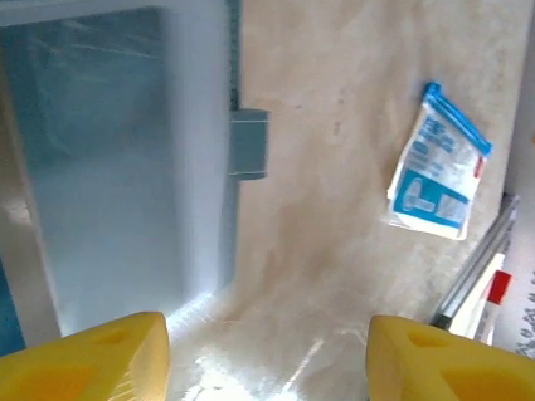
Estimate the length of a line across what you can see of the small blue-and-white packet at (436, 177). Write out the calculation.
Physical size ~ 8.4 cm
Endpoints: (421, 230), (458, 108)
Size in the image = sqrt((458 - 421)**2 + (230 - 108)**2) = 127 px
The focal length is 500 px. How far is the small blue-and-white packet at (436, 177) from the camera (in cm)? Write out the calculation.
Distance = focal length * physical size / size in the image = 500 * 8.4 / 127 = 33.1 cm
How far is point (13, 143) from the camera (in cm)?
10.1
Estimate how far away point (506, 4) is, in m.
0.369
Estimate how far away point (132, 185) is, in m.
0.123
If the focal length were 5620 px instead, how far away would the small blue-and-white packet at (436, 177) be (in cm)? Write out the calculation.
Distance = focal length * physical size / size in the image = 5620 * 8.4 / 127 = 371.7 cm
